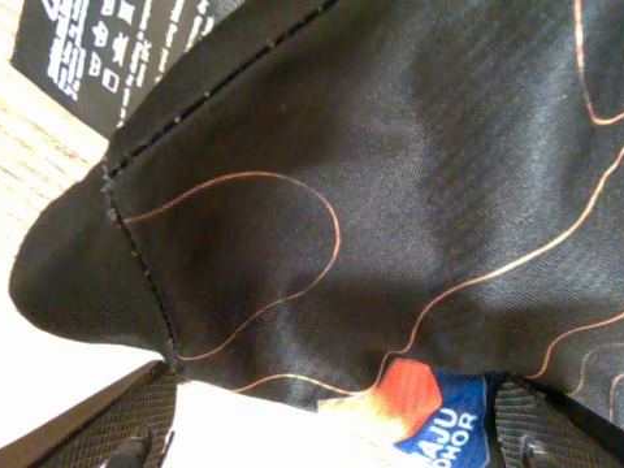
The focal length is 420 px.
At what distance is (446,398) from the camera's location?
0.093 m

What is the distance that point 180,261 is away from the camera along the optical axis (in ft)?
0.289

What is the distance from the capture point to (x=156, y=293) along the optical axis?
9.0cm

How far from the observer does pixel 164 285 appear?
0.090 metres

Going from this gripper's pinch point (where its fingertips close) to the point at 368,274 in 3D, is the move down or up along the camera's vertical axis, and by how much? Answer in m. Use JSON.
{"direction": "up", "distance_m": 0.026}

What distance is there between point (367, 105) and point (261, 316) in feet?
0.156

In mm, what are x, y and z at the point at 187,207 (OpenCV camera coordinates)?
(-24, -5, 83)

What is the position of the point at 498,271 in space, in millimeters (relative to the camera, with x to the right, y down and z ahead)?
(34, 7, 76)

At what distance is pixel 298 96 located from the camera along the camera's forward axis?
72mm

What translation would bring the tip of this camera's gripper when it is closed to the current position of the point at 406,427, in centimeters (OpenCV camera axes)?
(1.6, 1.0, 0.0)

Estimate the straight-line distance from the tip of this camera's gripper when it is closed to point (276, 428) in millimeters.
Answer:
22

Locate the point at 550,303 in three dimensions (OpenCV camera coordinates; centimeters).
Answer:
(4.5, 1.3, 7.7)

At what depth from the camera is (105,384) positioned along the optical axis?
0.105 m

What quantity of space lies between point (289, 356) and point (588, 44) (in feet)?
0.260

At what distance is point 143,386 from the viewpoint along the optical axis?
8.3cm

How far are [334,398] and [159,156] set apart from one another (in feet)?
0.208

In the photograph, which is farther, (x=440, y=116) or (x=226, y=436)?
(x=226, y=436)

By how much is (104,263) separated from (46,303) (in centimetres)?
1.6

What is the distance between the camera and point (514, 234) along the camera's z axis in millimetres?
72

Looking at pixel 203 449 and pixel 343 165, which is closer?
pixel 343 165

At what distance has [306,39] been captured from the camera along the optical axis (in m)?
0.069

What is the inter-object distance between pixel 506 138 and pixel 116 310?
3.25 inches

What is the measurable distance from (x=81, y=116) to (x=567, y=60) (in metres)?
0.082

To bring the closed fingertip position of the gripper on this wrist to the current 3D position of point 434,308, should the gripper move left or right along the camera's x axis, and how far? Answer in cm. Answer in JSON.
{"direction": "right", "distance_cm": 1.9}

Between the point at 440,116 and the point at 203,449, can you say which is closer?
the point at 440,116
